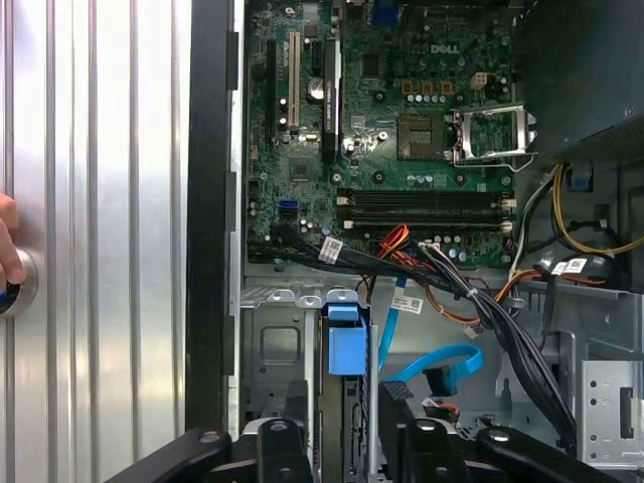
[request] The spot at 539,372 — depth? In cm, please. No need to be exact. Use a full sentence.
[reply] The spot at 539,372 has a depth from the camera of 27 cm.
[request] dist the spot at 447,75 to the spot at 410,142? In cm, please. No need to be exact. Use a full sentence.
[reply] The distance from the spot at 447,75 to the spot at 410,142 is 7 cm.
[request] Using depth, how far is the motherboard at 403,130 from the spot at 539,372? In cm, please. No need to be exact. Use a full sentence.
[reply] distance from the motherboard at 403,130 to the spot at 539,372 is roughly 23 cm
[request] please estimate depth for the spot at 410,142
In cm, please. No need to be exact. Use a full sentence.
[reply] The z-distance from the camera to the spot at 410,142 is 37 cm.
